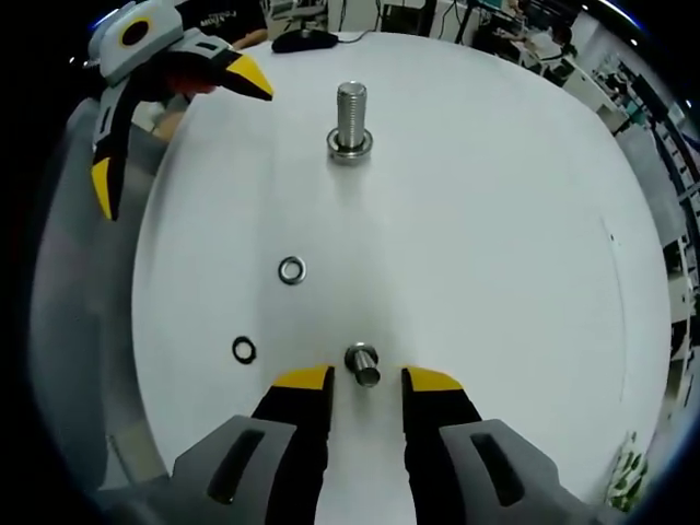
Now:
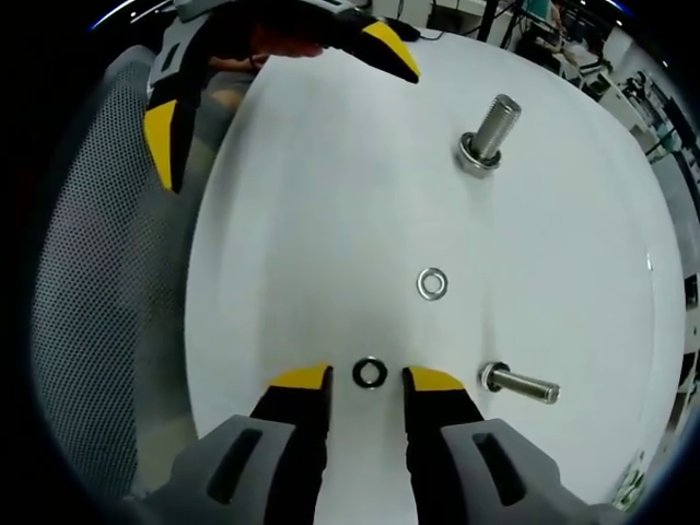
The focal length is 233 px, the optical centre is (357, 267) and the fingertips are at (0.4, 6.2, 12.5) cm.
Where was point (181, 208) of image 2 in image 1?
[126, 231]
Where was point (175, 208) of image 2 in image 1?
[122, 231]
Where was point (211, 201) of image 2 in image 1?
[147, 223]
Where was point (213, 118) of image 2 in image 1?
[151, 152]
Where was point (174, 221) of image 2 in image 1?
[122, 242]
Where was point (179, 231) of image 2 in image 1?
[125, 251]
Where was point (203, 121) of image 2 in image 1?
[142, 157]
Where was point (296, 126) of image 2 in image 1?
[217, 149]
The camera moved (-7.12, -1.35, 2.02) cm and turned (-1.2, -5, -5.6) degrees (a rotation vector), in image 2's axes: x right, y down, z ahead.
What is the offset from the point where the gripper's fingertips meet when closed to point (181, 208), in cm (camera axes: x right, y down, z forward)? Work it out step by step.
In image 1: (126, 231)
Lens distortion: too large to triangulate
Depth ~ 14.4 cm
Right of the camera ~ -14.4 cm
Down from the camera ~ -4.8 cm
Offset = (right, down, depth) - fingertips = (-14.4, -4.8, 14.4) - (0.4, 6.2, 12.5) = (-14.8, -11.0, 1.9) cm
Between the fingers? no
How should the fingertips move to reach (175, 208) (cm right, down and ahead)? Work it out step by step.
In image 1: (122, 231)
Lens distortion: too large to triangulate
Depth ~ 13.9 cm
Right of the camera ~ -14.6 cm
Down from the camera ~ -4.8 cm
Offset = (right, down, depth) - fingertips = (-14.6, -4.8, 13.9) - (0.4, 6.2, 12.5) = (-15.0, -11.0, 1.4) cm
Between the fingers? no
